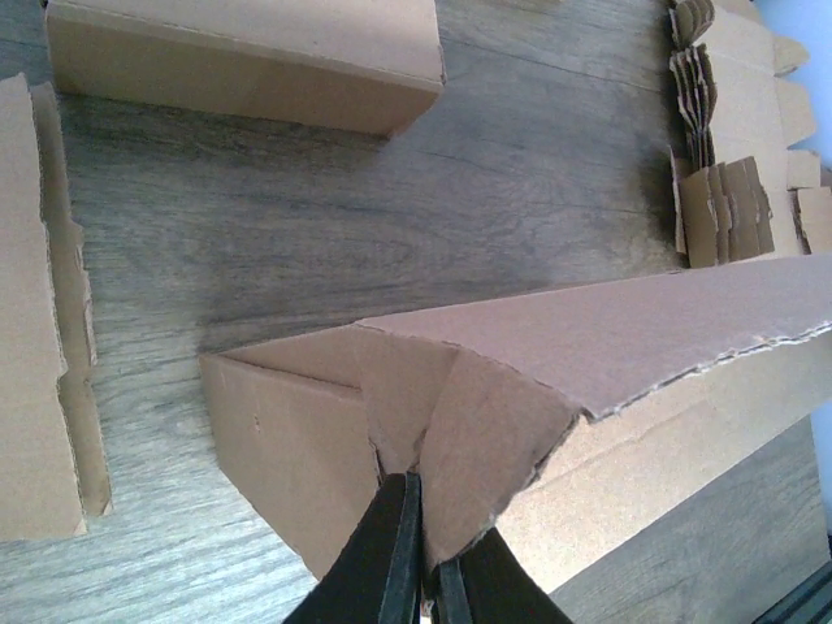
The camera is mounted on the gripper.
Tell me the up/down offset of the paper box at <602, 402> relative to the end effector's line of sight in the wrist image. The paper box at <602, 402> is 0.038 m up.
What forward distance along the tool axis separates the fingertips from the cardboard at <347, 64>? 0.207 m.
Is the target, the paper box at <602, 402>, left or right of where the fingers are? The paper box at <602, 402>? right.
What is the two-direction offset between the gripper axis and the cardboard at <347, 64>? It's 0.037 m to the left and 0.079 m up in the gripper's frame.
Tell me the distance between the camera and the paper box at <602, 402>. 0.058 m from the camera.
